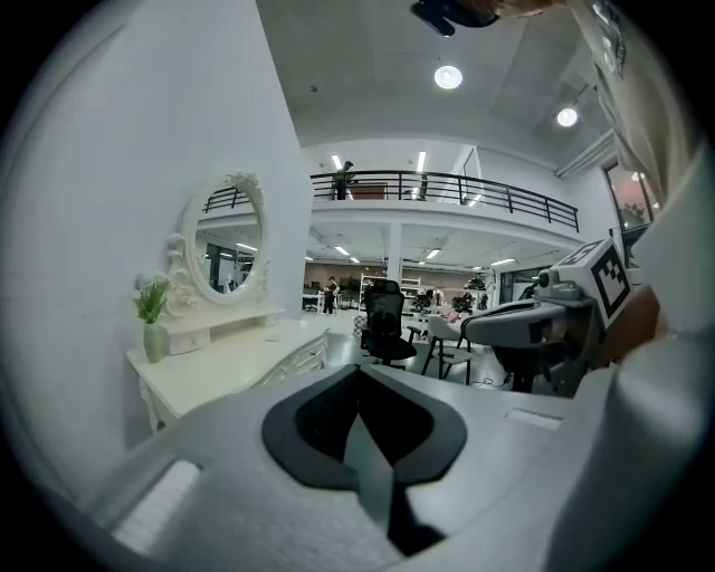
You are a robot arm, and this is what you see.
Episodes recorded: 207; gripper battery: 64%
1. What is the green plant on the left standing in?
A pale green vase
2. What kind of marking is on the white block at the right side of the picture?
A black and white square marker pattern
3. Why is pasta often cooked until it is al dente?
So it stays slightly firm to the bite
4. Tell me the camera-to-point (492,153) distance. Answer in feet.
10.1
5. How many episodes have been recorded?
207 episodes
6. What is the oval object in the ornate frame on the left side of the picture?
It is a mirror in a decorative white frame.
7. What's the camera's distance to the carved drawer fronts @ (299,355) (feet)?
2.6
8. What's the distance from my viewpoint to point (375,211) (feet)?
10.8
